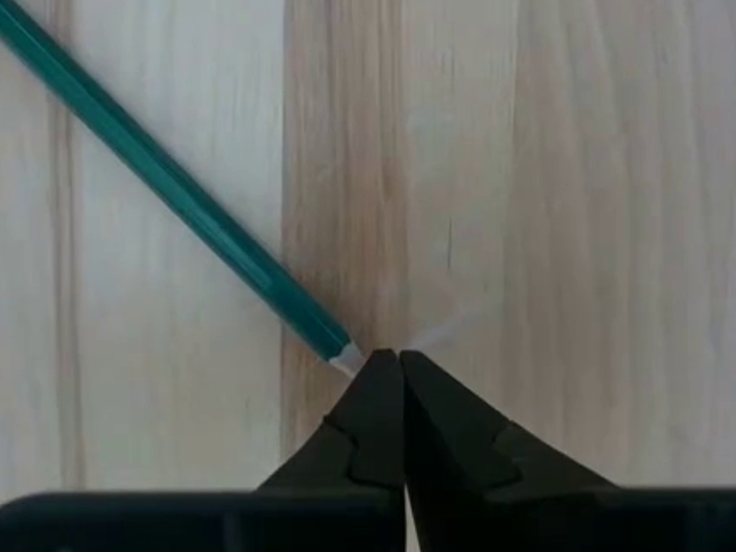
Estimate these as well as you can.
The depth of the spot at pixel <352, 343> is 13 cm.
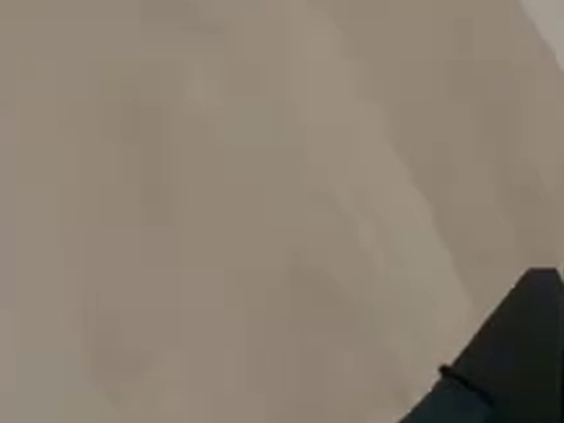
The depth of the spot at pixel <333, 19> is 23 cm.
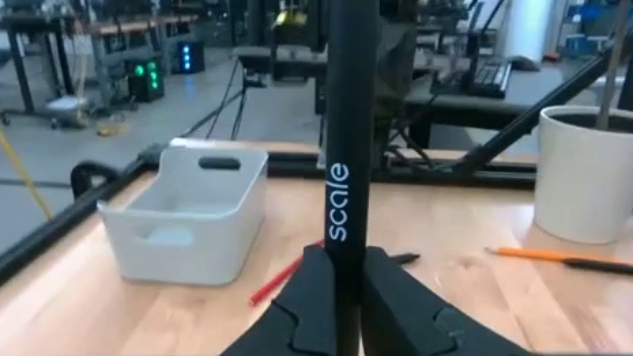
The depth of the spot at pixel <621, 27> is 49 cm.
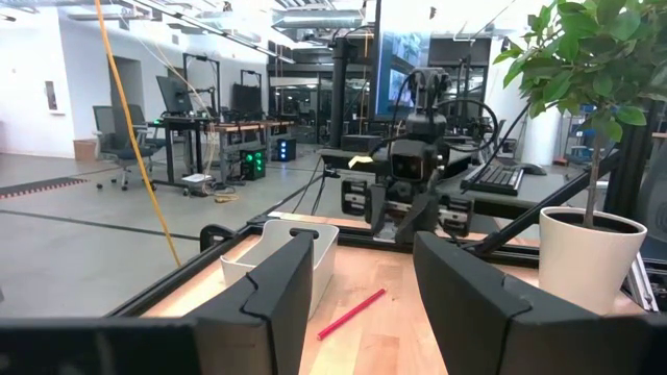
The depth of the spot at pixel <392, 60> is 114 cm.
